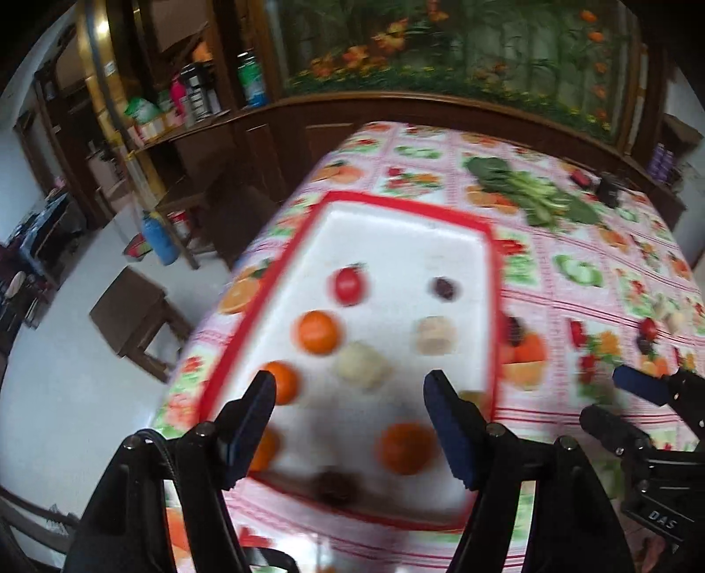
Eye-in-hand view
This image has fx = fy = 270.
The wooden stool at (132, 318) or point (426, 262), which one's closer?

Point (426, 262)

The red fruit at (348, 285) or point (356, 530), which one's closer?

Point (356, 530)

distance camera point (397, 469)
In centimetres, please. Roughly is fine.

~14 centimetres

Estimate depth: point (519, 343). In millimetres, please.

~207 millimetres

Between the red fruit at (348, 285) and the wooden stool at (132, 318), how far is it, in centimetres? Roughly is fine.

~77 centimetres

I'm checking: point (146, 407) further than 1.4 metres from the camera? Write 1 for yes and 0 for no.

0

